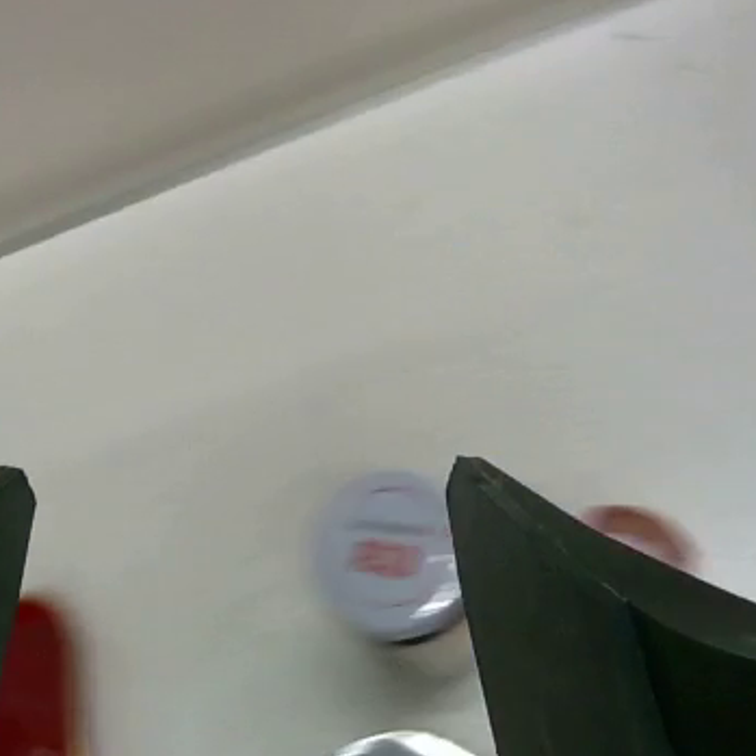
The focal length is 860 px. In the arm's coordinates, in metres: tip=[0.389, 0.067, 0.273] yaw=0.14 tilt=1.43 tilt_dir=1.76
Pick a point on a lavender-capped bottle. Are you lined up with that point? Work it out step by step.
Lavender-capped bottle: pixel (388, 555)
Going straight down, the gripper lands at: (462, 718)
Offset right in the image ≈ -0.006 m
Offset up in the image ≈ 0.040 m
Image right, in the arm's axes = (cos(yaw), sin(yaw)) = (cos(0.14), sin(0.14)) = (0.990, 0.140)
Image up, in the arm's axes = (-sin(yaw), cos(yaw)) = (-0.140, 0.990)
Move = offset right × image right + offset up × image up = -0.006 × (0.990, 0.140) + 0.040 × (-0.140, 0.990) = (-0.012, 0.039) m
Target = tip + move = (0.389, 0.067) + (-0.012, 0.039) = (0.377, 0.106) m
Length of the move = √((-0.012)² + 0.039²) = 0.041 m
Lined up (within 0.02 m)? 0.041 ≥ 0.02, so no
